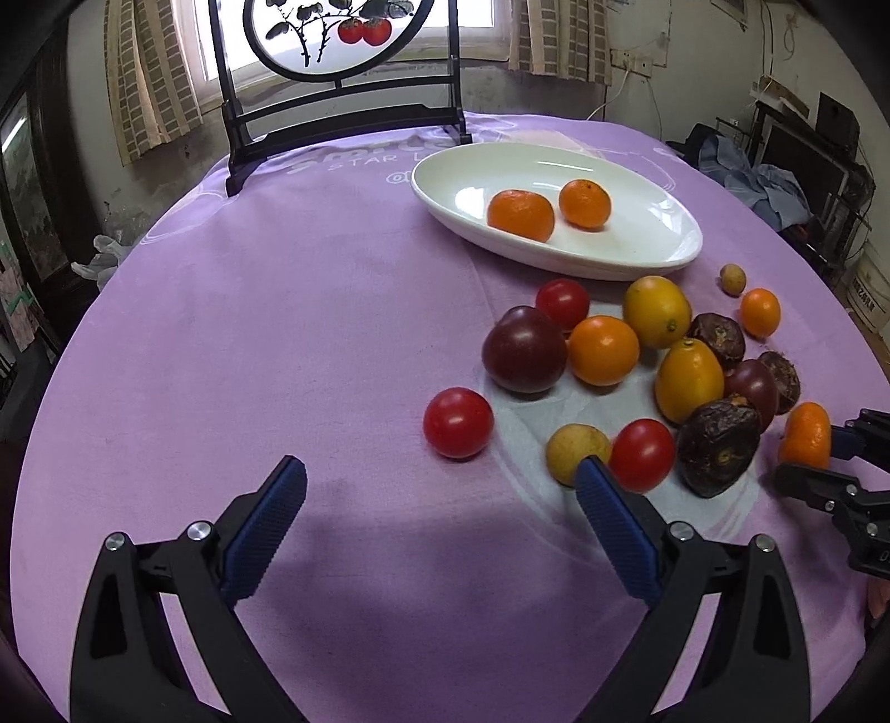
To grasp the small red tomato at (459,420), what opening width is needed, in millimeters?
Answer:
Close to 27mm.
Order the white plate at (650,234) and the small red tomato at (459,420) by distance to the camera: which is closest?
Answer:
The small red tomato is the nearer one.
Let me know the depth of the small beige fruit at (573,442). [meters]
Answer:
I'd estimate 0.119m.
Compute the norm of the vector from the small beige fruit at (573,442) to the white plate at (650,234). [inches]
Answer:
About 9.3in.
